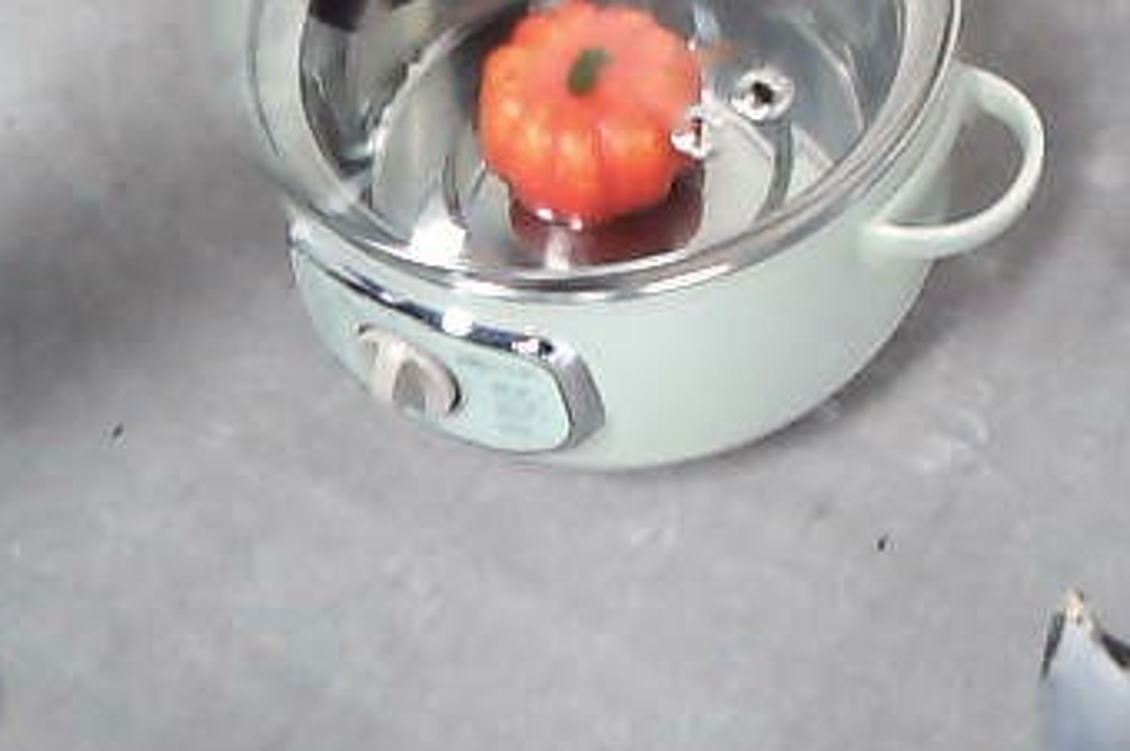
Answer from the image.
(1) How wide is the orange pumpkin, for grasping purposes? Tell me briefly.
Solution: Something like 7.4 cm.
